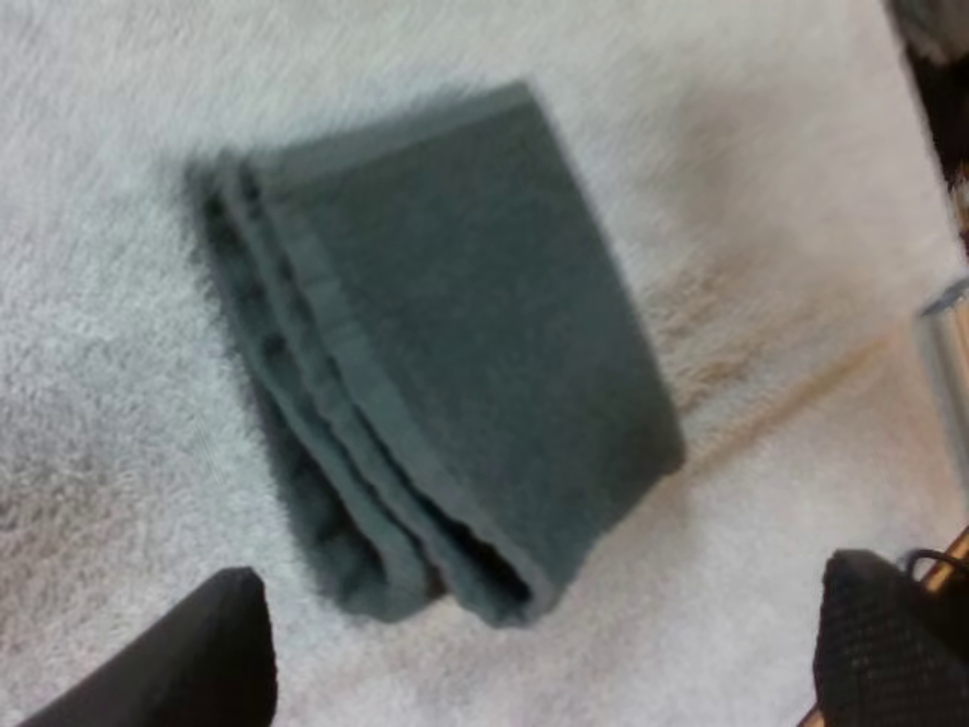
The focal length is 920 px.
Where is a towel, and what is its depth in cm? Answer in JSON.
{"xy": [445, 349], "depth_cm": 30.6}
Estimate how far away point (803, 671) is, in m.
0.421
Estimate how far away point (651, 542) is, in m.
0.368
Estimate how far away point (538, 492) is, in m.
0.313
